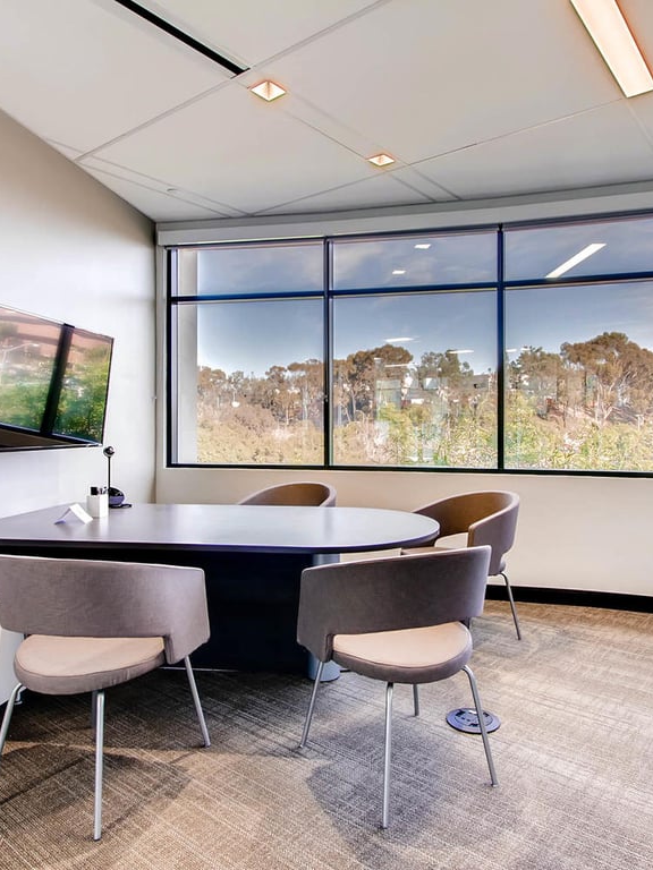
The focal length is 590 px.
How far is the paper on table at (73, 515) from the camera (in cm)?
318.0
